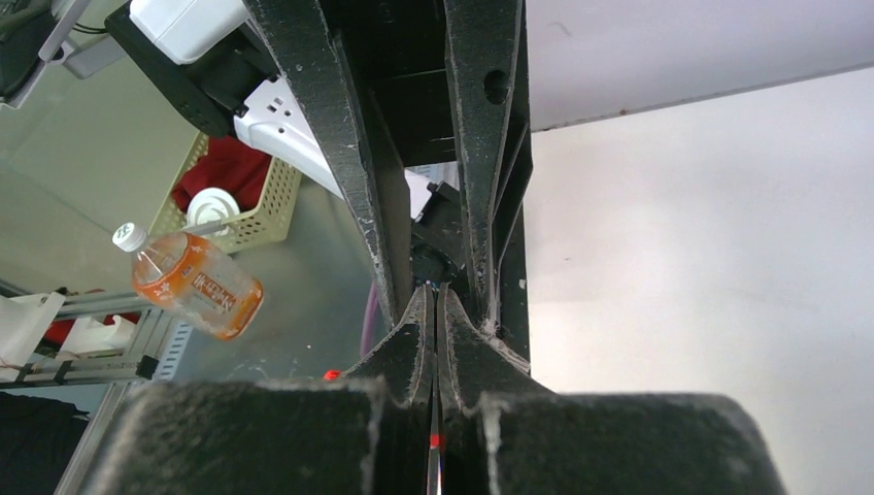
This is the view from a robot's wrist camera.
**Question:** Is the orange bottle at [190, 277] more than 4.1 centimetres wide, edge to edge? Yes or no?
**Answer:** Yes.

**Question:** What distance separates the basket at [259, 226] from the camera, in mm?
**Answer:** 674 millimetres.

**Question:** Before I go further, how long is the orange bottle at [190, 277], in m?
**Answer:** 0.196 metres.

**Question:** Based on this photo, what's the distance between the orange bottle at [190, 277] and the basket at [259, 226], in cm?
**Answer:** 15.9 centimetres.

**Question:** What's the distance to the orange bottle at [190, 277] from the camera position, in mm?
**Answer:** 532 millimetres.

